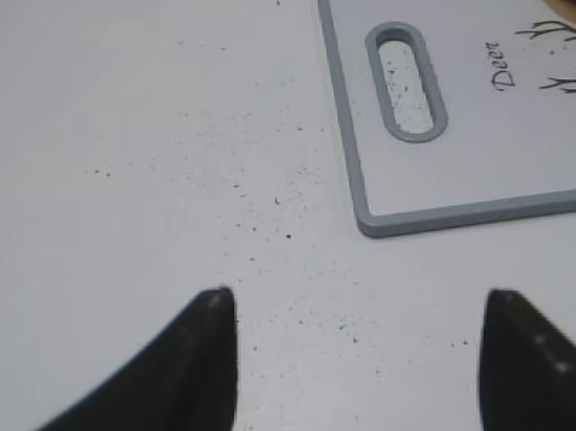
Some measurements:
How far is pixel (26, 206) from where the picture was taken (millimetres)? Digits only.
437
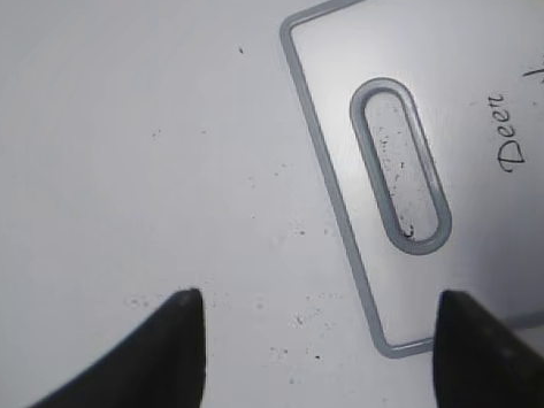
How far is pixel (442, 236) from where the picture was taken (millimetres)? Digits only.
349
